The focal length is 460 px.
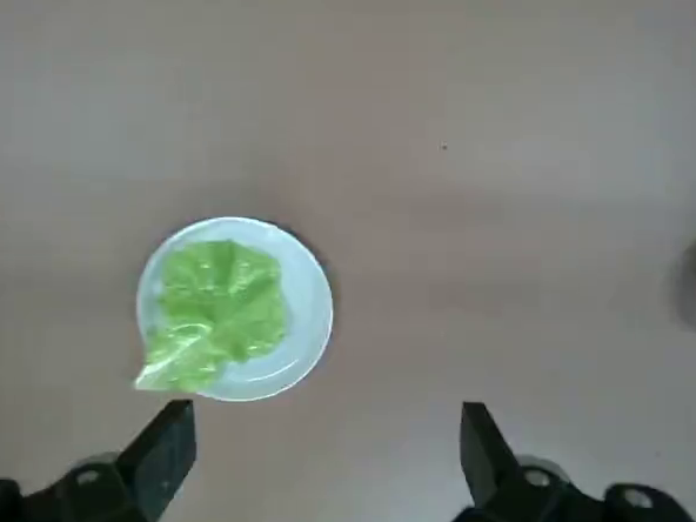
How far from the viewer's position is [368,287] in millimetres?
466

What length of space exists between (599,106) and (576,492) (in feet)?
1.463

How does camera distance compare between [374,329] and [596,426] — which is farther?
[596,426]

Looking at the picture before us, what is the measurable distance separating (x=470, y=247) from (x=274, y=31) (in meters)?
0.277

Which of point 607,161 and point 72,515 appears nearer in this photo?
point 72,515

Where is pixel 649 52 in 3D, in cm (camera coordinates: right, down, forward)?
(29.3, -20.3, 43.5)

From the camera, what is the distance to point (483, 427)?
12.0 centimetres

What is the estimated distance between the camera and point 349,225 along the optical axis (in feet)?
1.480

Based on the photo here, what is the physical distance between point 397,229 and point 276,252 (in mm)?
121

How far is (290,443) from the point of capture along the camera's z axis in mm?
497

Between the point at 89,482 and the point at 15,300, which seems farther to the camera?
the point at 15,300

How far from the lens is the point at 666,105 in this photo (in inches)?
17.58

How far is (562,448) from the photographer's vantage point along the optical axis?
20.60 inches

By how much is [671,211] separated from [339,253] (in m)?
0.353

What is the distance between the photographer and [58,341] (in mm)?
455

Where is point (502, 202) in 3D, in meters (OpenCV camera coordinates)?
(0.156, -0.059, 0.457)

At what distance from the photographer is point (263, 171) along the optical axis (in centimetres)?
43.4

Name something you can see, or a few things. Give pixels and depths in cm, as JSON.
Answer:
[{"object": "plate", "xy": [308, 306], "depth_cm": 45.7}]
